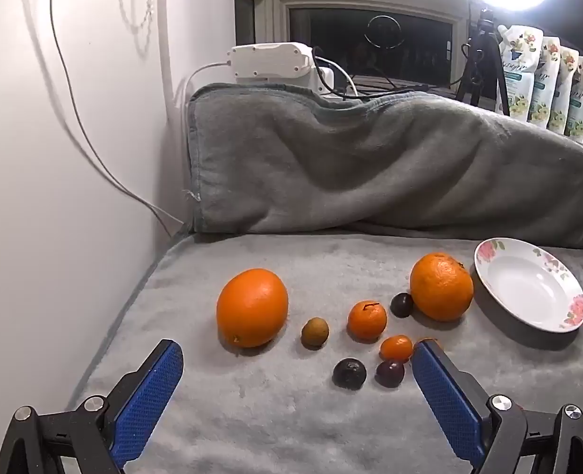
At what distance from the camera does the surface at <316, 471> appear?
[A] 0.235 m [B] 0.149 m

[B]

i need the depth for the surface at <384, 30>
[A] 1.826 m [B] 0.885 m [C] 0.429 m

[B]

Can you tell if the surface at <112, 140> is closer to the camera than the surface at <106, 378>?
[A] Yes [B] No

[B]

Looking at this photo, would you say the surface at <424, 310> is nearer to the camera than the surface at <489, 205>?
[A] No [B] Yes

[B]

